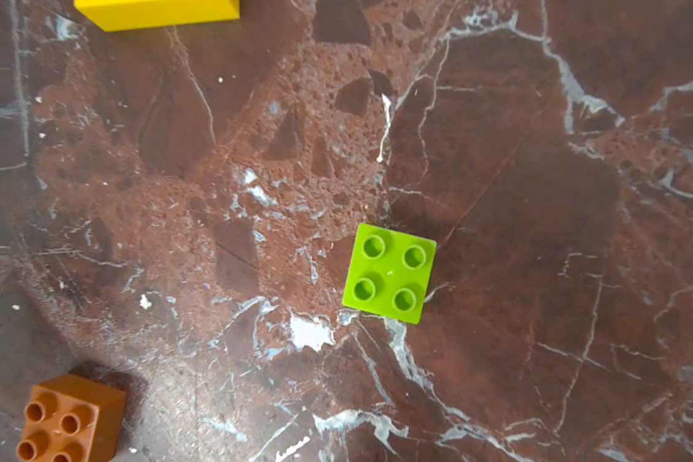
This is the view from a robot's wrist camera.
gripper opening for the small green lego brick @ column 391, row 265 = 3.1cm
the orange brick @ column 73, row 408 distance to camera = 17.6cm
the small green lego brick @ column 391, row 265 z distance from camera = 16.4cm
